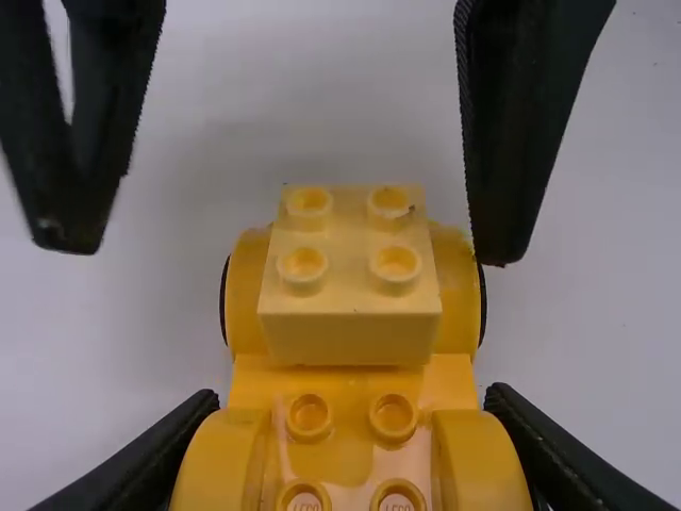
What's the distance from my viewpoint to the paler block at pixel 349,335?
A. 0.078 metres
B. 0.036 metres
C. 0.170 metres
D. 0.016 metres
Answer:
A
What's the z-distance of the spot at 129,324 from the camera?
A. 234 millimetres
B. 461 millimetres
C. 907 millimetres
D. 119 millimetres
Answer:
D
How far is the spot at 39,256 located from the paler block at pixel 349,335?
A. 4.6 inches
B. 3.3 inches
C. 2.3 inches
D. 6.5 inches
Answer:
A
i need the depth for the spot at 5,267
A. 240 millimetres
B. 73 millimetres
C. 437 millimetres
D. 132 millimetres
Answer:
D
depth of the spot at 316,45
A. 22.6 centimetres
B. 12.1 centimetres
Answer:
A
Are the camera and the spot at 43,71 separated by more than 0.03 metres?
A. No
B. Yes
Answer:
B
